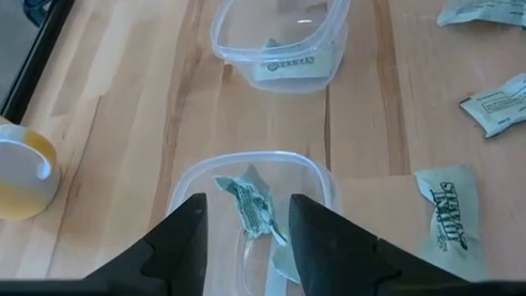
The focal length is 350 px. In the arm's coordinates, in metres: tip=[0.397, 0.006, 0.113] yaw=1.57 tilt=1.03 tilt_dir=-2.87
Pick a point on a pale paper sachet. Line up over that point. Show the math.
Pale paper sachet: pixel (522, 100)
Spot straight below the gripper: (316, 286)
Error right in the picture ~ 0.121 m
Error up in the picture ~ 0.073 m
Picture right, in the arm's axes = (cos(yaw), sin(yaw)) = (cos(1.57), sin(1.57)) = (0.001, 1.000)
Picture up, in the arm's axes = (-sin(yaw), cos(yaw)) = (-1.000, 0.001)
Move = error right * picture right + error up * picture up = 0.121 * (0.001, 1.000) + 0.073 * (-1.000, 0.001) = (-0.073, 0.121) m
Target = tip + move = (0.397, 0.006) + (-0.073, 0.121) = (0.324, 0.127) m
Distance to move = sqrt((-0.073)**2 + 0.121**2) = 0.141 m
Lined up to begin with (within 0.02 m)? 0.141 >= 0.02, so no
